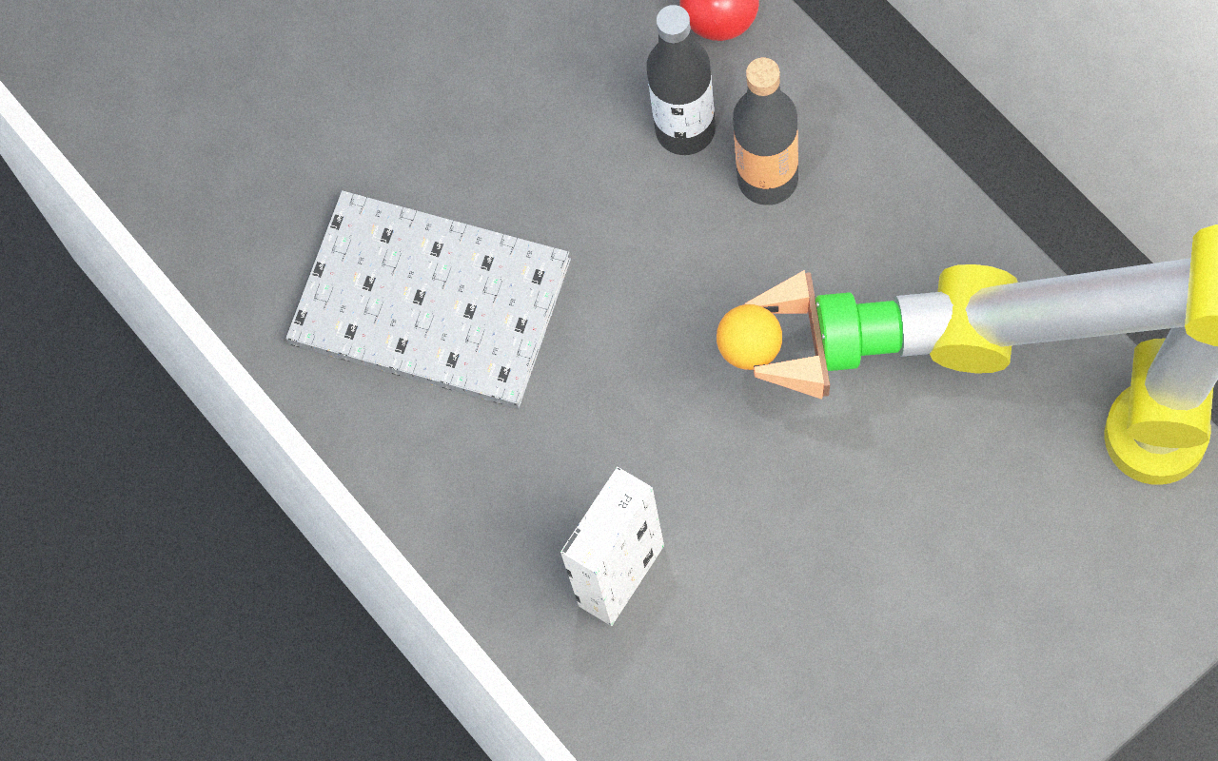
the box at (x=614, y=546) ↔ the book at (x=429, y=299) distance (m): 0.39
farther from lens, the spot at pixel (x=64, y=595) or the book at (x=429, y=299): spot at pixel (x=64, y=595)
the bottle at (x=680, y=86) range from camera (m): 2.49
depth at the box at (x=614, y=546) (m): 2.31
farther item, the spot at pixel (x=660, y=533) vs the spot at pixel (x=1014, y=166): spot at pixel (x=1014, y=166)
est. distance the bottle at (x=680, y=86) to the spot at pixel (x=660, y=533) (m): 0.42
